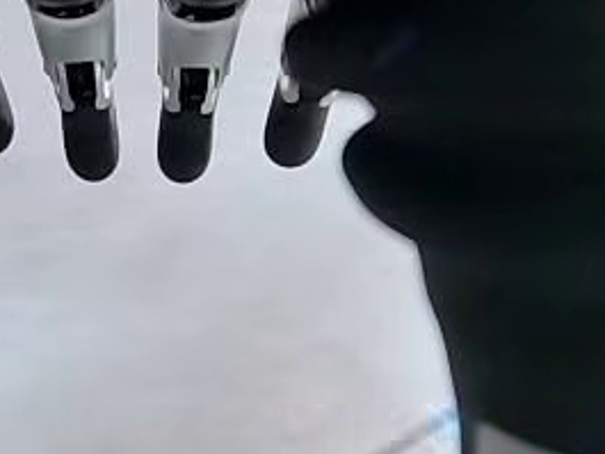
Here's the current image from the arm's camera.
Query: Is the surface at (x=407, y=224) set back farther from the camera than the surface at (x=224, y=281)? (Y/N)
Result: N.
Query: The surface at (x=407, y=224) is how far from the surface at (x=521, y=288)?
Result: ~1.4 centimetres.
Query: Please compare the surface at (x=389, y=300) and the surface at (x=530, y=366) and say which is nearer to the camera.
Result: The surface at (x=530, y=366).
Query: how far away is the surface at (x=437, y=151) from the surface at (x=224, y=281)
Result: ~76.6 centimetres.
